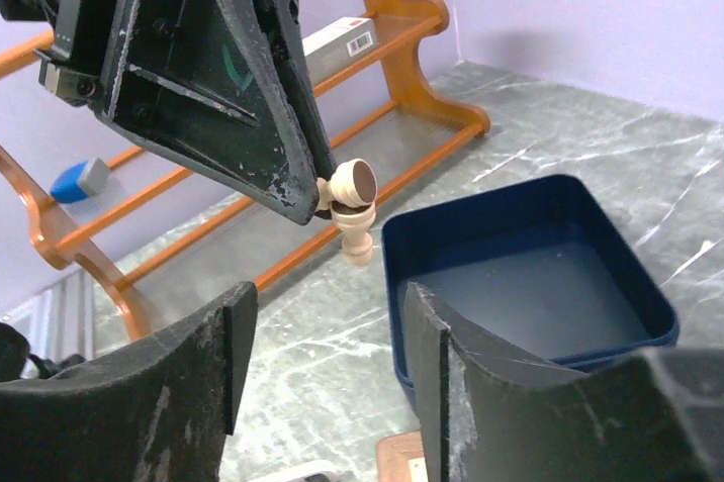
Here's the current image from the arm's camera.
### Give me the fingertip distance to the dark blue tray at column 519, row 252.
My estimate: 31.9cm.

